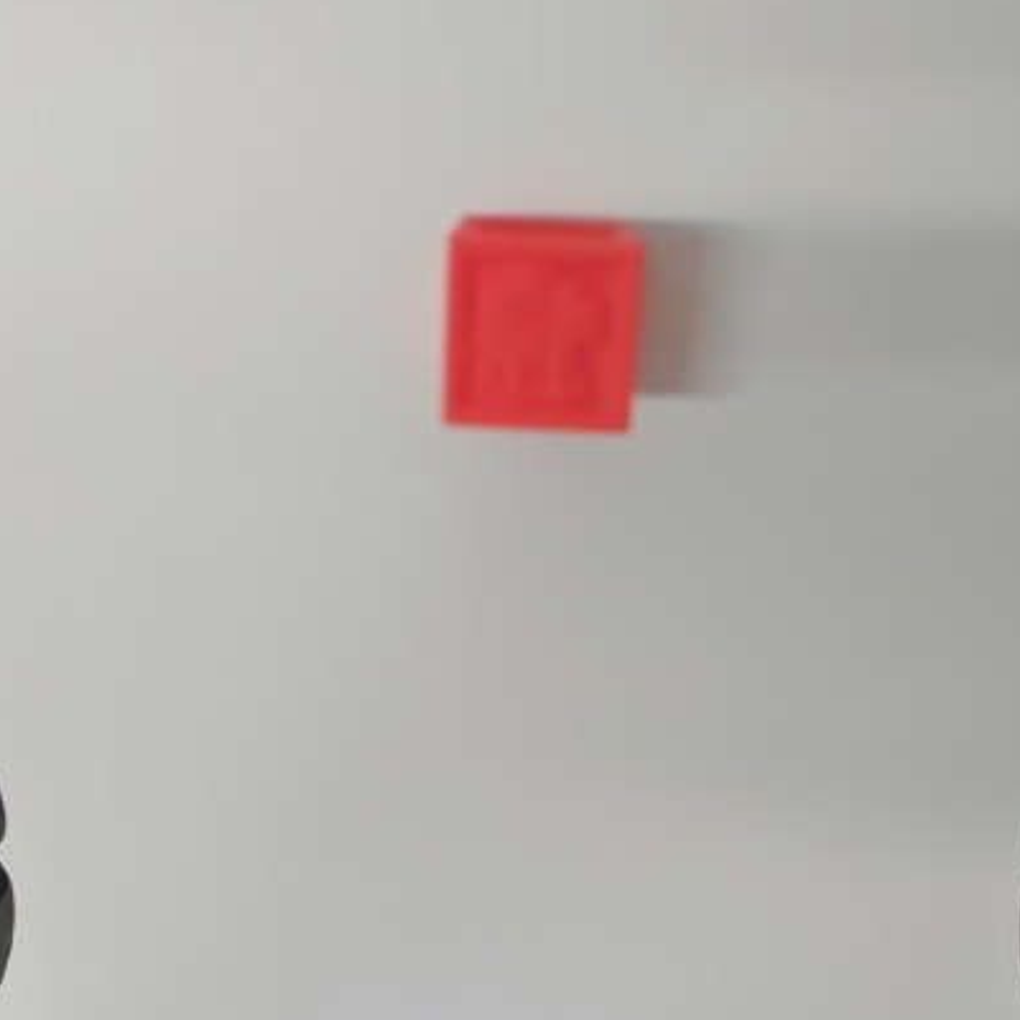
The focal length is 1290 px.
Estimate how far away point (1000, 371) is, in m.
0.41
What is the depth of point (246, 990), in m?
0.47
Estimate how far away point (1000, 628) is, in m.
0.43
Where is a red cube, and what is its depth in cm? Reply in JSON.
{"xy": [541, 289], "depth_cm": 35.3}
